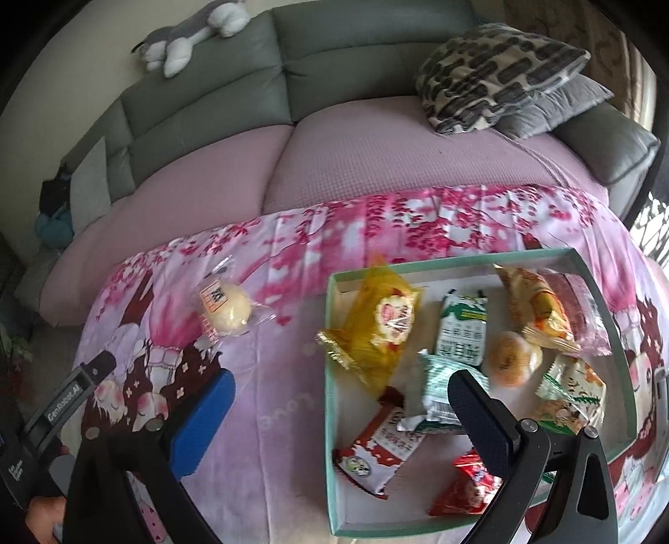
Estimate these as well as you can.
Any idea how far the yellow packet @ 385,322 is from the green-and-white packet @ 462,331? roughly 7 cm
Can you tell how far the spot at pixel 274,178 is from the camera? roughly 49 cm
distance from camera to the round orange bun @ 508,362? roughly 17 cm
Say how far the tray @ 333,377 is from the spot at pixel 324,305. roughly 8 cm
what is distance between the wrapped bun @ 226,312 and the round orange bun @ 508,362 roughly 26 cm
